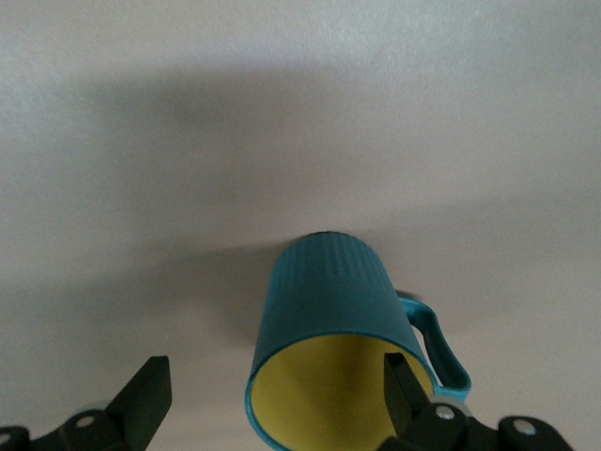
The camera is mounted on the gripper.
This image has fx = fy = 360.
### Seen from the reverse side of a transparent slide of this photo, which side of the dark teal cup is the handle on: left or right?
left

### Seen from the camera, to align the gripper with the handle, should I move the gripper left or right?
right

